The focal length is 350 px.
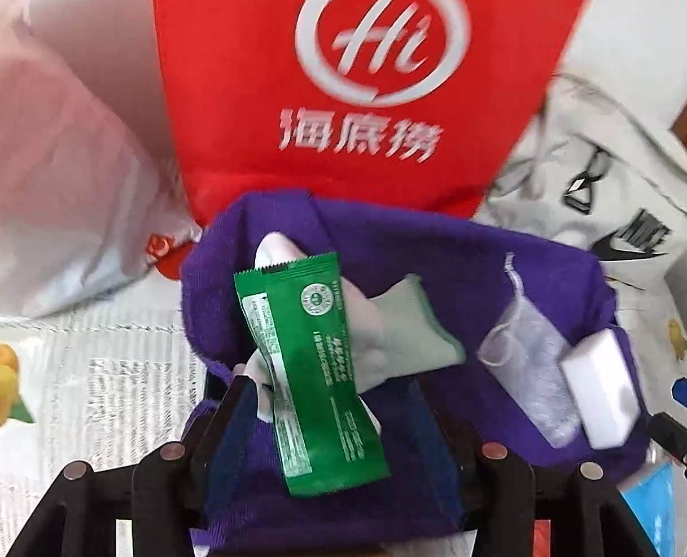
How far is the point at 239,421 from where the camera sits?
0.094 metres

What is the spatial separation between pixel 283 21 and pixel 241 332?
0.159 m

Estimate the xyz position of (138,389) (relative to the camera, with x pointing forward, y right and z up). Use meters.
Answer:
(0.178, -0.126, -0.067)

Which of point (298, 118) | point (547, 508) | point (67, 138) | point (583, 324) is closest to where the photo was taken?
point (547, 508)

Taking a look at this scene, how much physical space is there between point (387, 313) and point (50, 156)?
0.216 metres

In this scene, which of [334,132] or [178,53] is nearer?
[178,53]

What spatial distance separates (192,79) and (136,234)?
0.111 metres

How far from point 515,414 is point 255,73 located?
26.8cm

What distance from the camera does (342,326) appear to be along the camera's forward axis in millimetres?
180

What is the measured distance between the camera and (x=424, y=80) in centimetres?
16.3

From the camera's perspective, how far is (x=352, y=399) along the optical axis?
0.570 ft

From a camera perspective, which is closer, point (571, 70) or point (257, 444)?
point (257, 444)

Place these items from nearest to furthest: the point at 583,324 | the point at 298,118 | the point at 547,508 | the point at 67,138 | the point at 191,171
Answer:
the point at 547,508 → the point at 67,138 → the point at 298,118 → the point at 191,171 → the point at 583,324

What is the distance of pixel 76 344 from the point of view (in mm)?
180

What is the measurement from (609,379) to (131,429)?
32.6cm

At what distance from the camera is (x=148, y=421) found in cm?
17.0

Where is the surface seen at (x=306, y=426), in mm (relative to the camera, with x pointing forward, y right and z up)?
(165, -18, -75)

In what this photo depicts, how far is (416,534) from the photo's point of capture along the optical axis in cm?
13.6

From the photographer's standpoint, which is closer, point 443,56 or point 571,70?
point 443,56

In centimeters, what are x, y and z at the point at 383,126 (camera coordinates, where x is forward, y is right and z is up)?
(19.1, 2.4, 9.0)

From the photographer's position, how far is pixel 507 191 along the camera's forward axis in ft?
0.980

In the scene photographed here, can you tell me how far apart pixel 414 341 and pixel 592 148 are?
0.236m

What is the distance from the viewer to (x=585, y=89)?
8.22 inches
